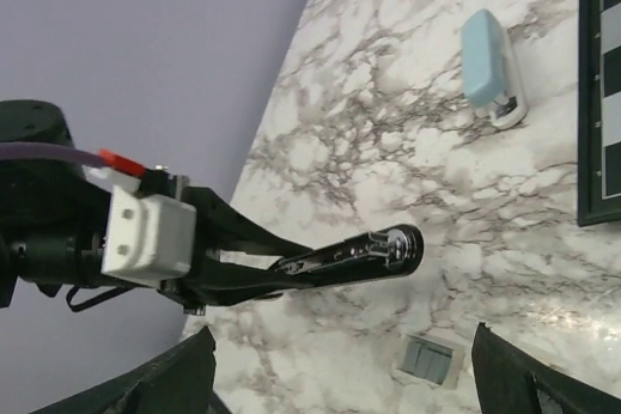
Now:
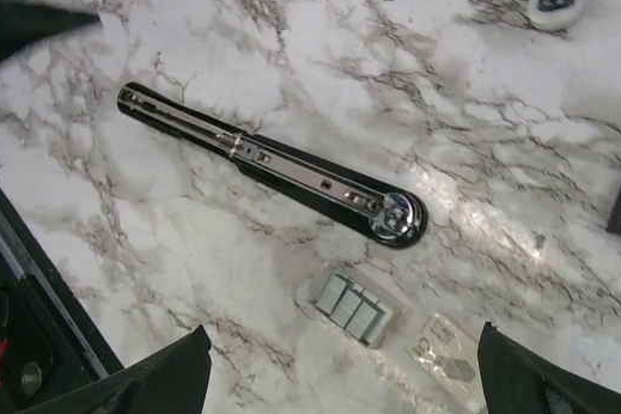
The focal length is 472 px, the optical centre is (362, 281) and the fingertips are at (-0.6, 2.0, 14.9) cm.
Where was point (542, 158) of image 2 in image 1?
[532, 204]
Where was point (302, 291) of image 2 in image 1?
[394, 366]
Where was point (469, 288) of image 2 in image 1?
[509, 315]
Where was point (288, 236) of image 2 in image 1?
[379, 330]
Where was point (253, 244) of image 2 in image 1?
[357, 347]
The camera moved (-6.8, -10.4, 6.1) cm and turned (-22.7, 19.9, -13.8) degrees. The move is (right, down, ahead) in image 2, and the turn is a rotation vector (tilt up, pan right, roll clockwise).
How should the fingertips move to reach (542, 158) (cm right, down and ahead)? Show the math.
Same point in image 1: (532, 204)
Lens distortion: small
Corrected for the turn = (532, 204) rotated by (22.7, -19.9, 13.8) degrees = (409, 30)
Disparity in x = 409 - 542 = -133 px
Pixels from centre = 409 - 362 = 47 px
Depth = (focal length × move right - pixels from centre × move ahead) / disparity = (472 × (-6.8) - 47 × 6.1) / (-133) = (-3209.6 - 286.7) / (-133) = -3496.3 / (-133) = 26.3 cm
Right of the camera = (x - centre x) × depth / focal length = (542 - 362) × 26.3 / 472 = 10.0 cm
Down from the camera = (y - centre y) × depth / focal length = (158 - 281) × 26.3 / 472 = -6.9 cm
Offset = (right, down, depth) - fingertips = (10.0, -6.9, 26.3) - (-0.6, 2.0, 14.9) = (10.6, -8.9, 11.4) cm
Is that point where the fingertips would close? no
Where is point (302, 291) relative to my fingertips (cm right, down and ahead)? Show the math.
Same point in image 1: (394, 366)
Lens distortion: small
Corrected for the turn = (394, 366) rotated by (22.7, -19.9, 13.8) degrees = (226, 160)
Disparity in y = 160 - 291 = -131 px
Pixels from centre = 160 - 281 = -121 px
Depth = (focal length × move down - pixels from centre × move ahead) / disparity = (472 × (-10.4) - (-121) × 6.1) / (-131) = (-4908.8 - (-738.1)) / (-131) = -4170.7 / (-131) = 31.8 cm
Right of the camera = (x - centre x) × depth / focal length = (302 - 362) × 31.8 / 472 = -4.0 cm
Down from the camera = (y - centre y) × depth / focal length = (291 - 281) × 31.8 / 472 = 0.7 cm
Offset = (right, down, depth) - fingertips = (-4.0, 0.7, 31.8) - (-0.6, 2.0, 14.9) = (-3.4, -1.3, 16.9) cm
Is that point where the fingertips would close? no
